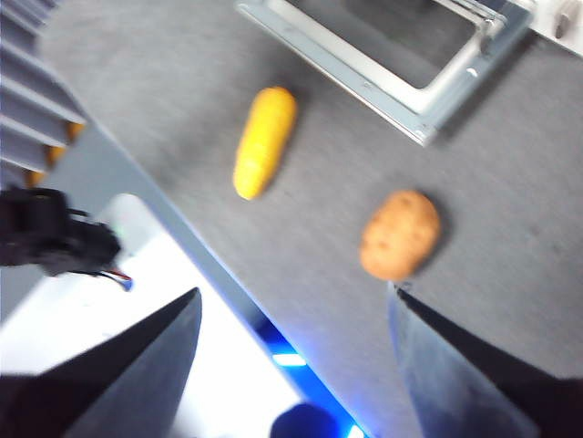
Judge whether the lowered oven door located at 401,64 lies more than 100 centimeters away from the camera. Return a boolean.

false

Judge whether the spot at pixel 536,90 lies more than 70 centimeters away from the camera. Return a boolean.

false

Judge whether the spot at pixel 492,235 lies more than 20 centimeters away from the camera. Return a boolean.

true

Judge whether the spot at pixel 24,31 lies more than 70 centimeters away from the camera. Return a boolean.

true

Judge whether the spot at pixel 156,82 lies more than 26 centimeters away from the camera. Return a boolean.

true

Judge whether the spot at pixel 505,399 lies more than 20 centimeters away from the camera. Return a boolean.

false

